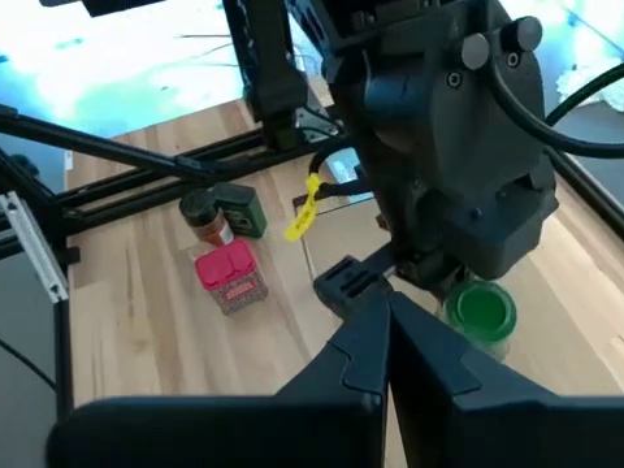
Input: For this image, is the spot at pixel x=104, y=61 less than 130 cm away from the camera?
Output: No
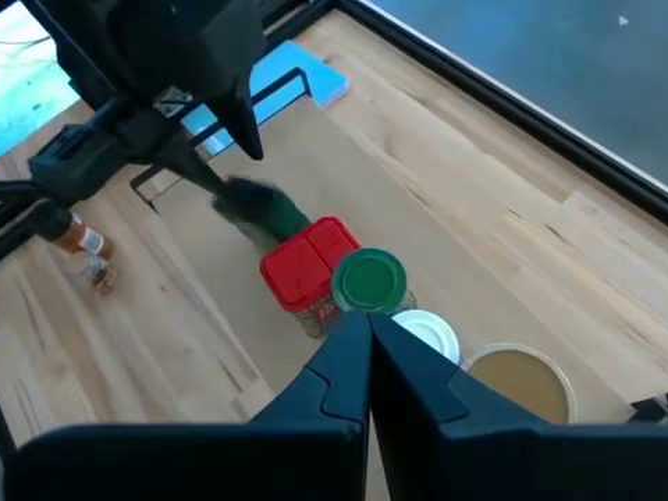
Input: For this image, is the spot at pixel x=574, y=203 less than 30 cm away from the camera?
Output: No
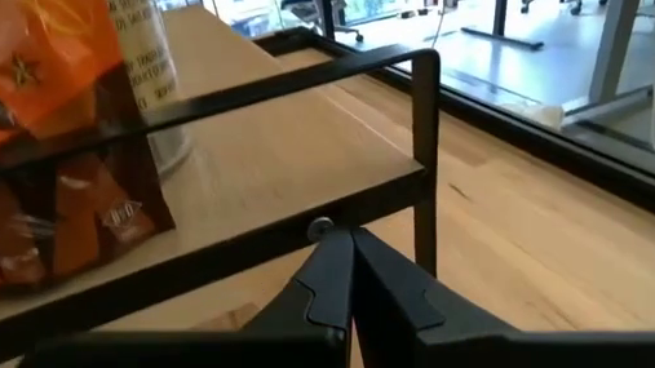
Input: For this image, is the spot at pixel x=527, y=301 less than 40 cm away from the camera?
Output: Yes
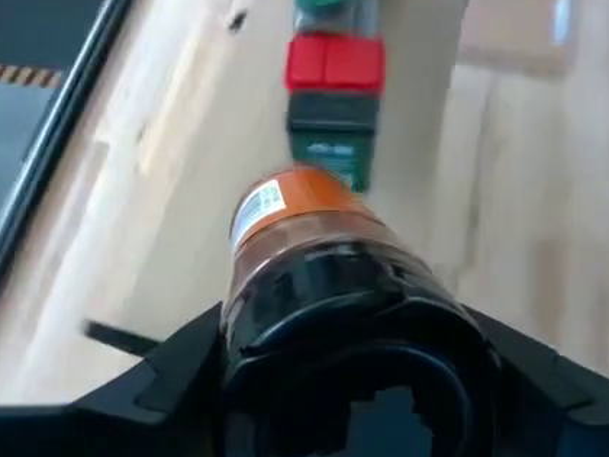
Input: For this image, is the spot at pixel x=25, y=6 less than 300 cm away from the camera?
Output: Yes
